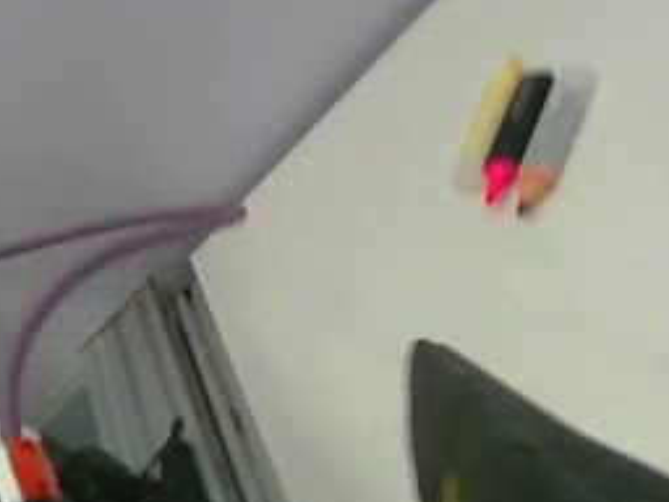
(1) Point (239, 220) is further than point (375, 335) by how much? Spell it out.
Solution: Eighteen centimetres.
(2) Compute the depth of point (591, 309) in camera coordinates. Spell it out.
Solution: Fifty-six centimetres.
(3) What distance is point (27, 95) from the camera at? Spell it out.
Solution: Seventy-five centimetres.
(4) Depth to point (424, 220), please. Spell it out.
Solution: Sixty-eight centimetres.
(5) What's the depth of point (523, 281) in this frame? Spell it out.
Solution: Sixty centimetres.
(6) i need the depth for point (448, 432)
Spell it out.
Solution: Thirteen centimetres.
